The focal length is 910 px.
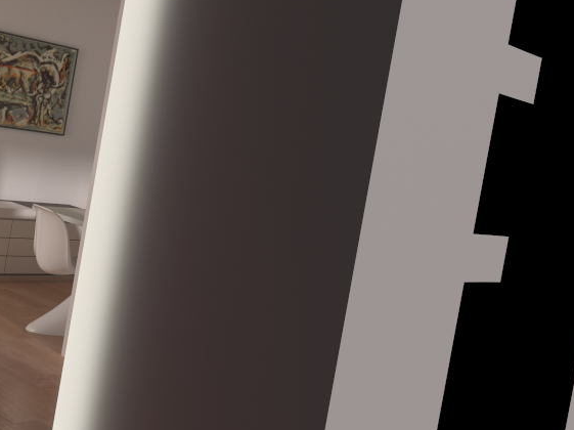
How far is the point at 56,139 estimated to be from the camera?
8.41 m

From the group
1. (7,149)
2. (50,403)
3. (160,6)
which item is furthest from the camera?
(7,149)

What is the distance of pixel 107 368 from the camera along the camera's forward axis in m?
1.83

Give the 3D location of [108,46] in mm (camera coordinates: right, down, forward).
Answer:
(-1665, -1582, 8613)

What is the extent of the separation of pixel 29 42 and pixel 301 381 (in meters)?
7.12

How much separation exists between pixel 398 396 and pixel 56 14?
7.25 meters

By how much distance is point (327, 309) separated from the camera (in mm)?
1463

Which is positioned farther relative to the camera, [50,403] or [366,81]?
[50,403]

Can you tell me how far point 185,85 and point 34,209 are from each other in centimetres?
534

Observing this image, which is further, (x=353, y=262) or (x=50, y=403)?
(x=50, y=403)

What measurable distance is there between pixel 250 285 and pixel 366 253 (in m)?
0.24

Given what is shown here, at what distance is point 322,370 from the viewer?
1.46 metres

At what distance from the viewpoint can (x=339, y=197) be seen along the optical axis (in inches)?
57.5

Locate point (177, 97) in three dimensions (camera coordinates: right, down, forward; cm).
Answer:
(-21, -22, 174)

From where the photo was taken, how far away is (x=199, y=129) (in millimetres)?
1693

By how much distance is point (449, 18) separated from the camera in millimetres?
1497

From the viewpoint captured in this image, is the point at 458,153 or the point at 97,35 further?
the point at 97,35

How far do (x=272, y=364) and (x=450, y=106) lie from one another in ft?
1.75

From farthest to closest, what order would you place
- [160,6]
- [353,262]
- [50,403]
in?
[50,403]
[160,6]
[353,262]

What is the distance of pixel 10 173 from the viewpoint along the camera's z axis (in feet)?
26.7

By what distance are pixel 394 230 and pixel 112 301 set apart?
0.64 m

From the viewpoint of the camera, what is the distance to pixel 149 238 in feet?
5.80

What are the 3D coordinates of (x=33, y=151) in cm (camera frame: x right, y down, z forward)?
(-225, -57, 827)
